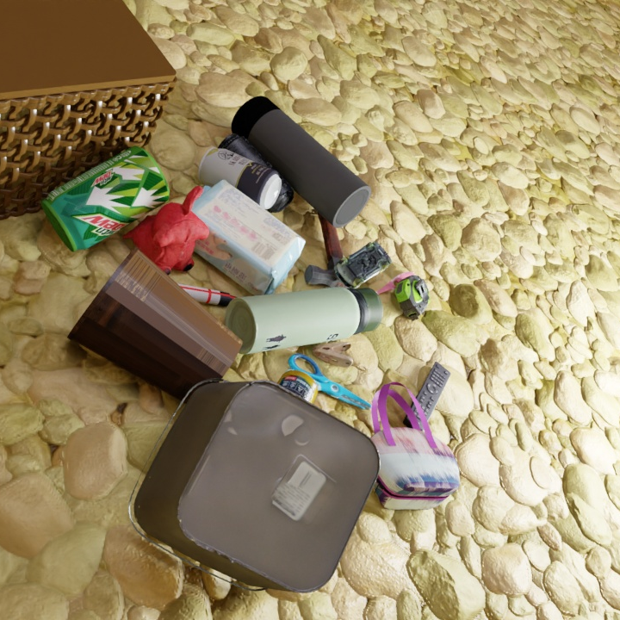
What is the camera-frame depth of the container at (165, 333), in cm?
93.7
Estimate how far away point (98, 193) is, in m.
0.969
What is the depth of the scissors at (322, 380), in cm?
108.4
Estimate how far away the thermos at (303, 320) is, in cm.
109.8
